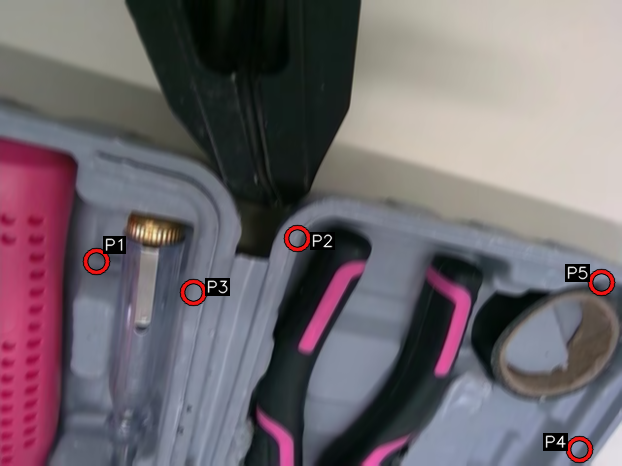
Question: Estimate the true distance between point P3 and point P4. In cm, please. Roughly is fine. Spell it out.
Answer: Fourteen centimetres.

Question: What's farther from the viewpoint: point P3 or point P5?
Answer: Point P5.

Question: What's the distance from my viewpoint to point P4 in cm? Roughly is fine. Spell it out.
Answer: Thirteen centimetres.

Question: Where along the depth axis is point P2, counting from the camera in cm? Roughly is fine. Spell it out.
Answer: Eight centimetres.

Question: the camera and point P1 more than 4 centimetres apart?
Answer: Yes.

